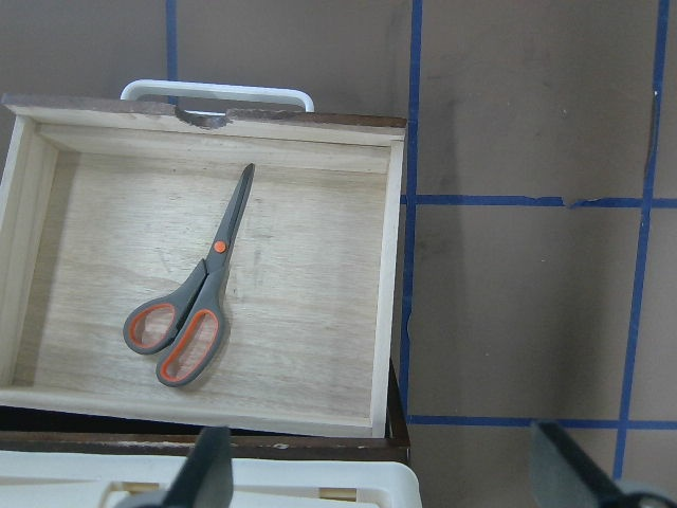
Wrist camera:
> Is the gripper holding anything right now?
No, the gripper isn't holding anything.
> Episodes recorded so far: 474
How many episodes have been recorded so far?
So far, 474 episodes have been recorded.
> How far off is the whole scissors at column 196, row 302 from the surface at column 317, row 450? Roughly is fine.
In the real scene, the surface at column 317, row 450 and the whole scissors at column 196, row 302 are separated by 165 mm, point to point.
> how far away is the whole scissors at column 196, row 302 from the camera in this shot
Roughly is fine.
In camera coordinates, the whole scissors at column 196, row 302 has a depth of 410 mm.
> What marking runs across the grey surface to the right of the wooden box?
A grid of blue lines
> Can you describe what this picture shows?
A pair of grey and orange scissors lies in an open wooden box on a grey surface marked with blue lines, with a white plastic object and dark gripper fingers at the bottom edge.
